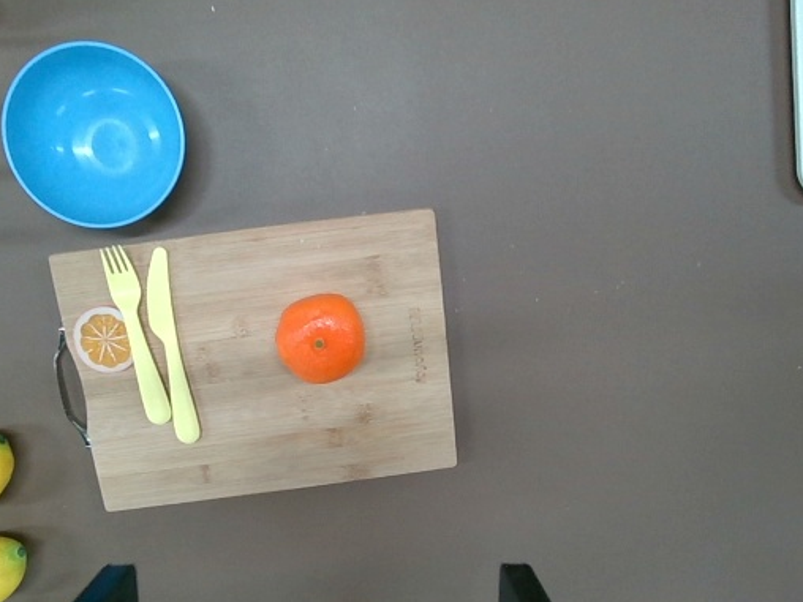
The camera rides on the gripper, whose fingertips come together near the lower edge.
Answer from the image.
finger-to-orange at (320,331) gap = 32.6 cm.
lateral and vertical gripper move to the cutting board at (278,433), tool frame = Left by 6.3 cm, down by 5.1 cm.
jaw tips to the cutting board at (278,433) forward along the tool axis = 38.7 cm.
